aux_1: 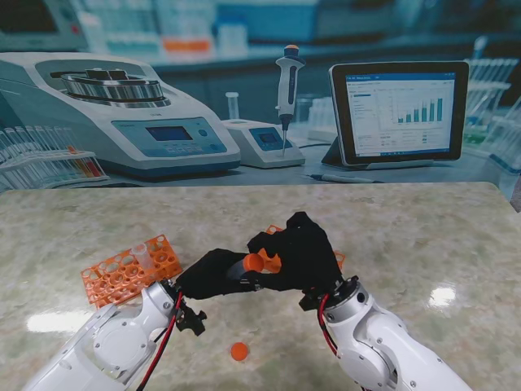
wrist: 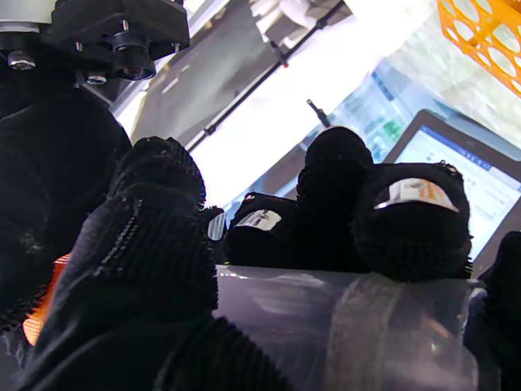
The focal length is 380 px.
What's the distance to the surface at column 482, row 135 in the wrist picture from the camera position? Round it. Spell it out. seventy-eight centimetres
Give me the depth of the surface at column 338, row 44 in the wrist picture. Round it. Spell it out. one hundred forty-two centimetres
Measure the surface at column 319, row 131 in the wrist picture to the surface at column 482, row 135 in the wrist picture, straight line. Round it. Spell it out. fifty centimetres
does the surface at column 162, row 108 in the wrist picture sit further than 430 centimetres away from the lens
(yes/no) no
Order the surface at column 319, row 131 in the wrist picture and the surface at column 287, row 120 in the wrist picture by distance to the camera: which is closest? the surface at column 319, row 131 in the wrist picture
